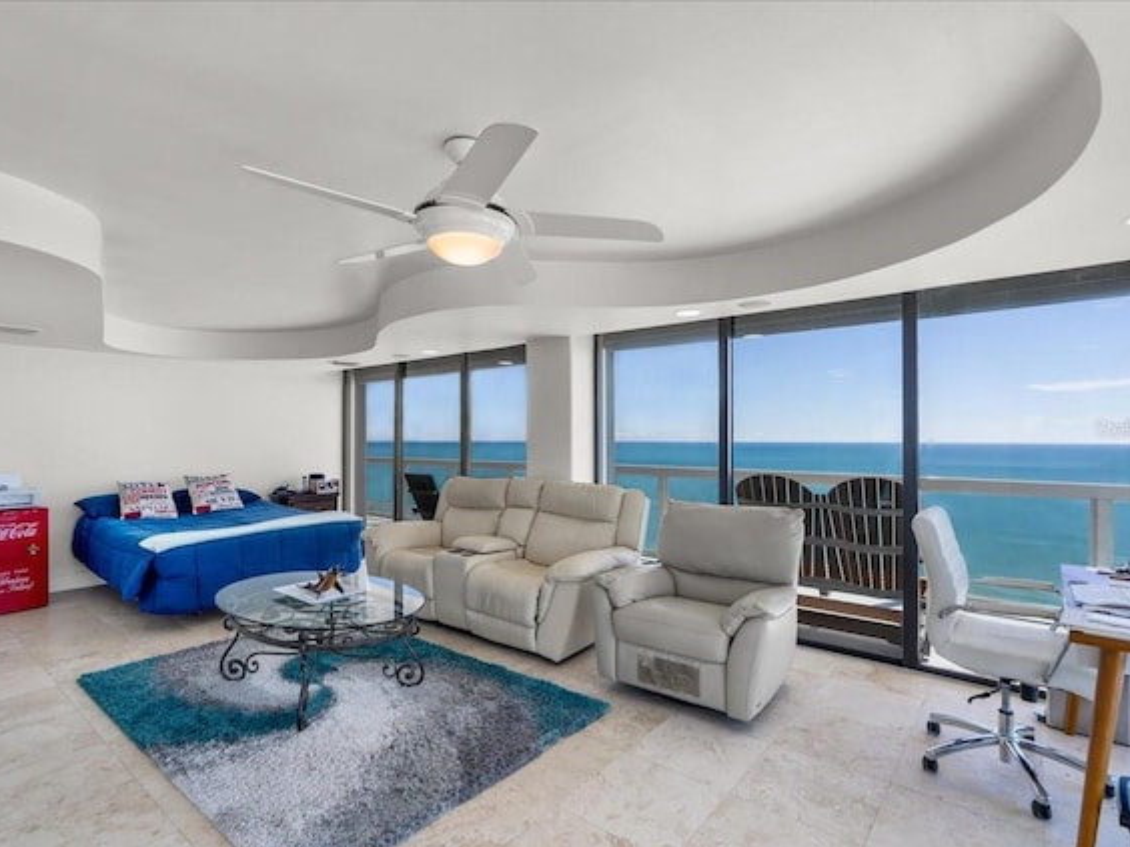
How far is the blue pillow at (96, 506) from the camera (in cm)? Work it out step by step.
Edge pixels: (74, 504), (119, 504)
Real span ≈ 40.5 cm
Span in the image = 119 - 74 = 45 px
Focal length ≈ 590 px
Depth = focal length * real span / span in the image = 590 * 40.5 / 45 = 531.0 cm
